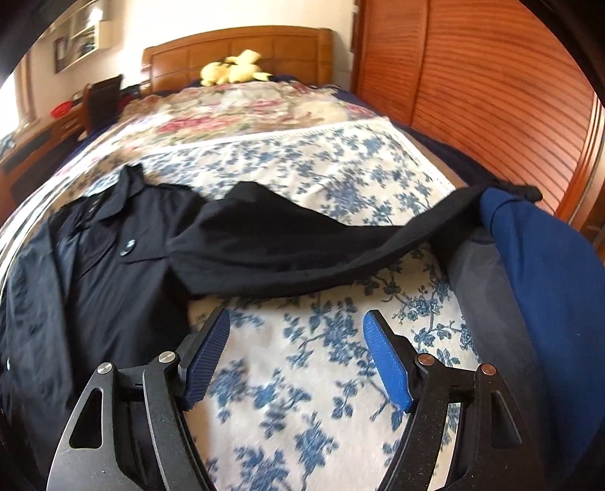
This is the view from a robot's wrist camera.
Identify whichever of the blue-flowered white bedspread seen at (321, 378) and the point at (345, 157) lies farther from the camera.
The point at (345, 157) is further.
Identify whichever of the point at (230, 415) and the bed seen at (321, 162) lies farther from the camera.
The bed seen at (321, 162) is further.
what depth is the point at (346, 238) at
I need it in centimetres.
That's 26 centimetres.
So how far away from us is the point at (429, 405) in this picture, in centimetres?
I'd say 5 centimetres.
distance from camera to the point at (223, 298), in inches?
9 inches.
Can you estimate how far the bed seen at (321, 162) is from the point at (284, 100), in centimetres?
About 78 centimetres apart.
